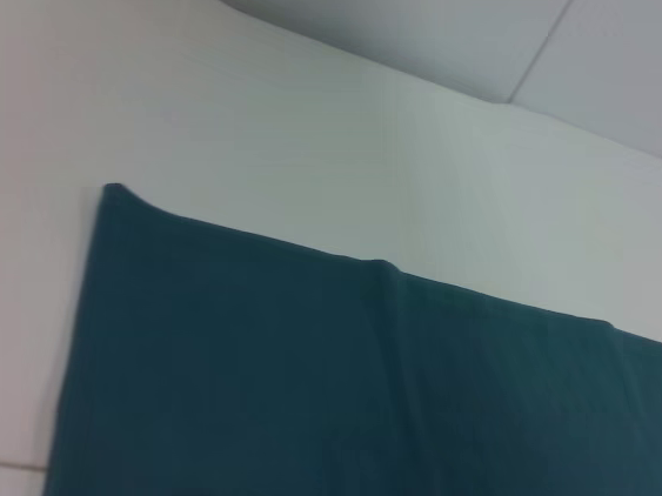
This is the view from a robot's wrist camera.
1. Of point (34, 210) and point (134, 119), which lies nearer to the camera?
Point (34, 210)
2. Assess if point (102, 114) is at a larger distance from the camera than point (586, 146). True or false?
False
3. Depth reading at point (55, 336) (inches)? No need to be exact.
Around 13 in
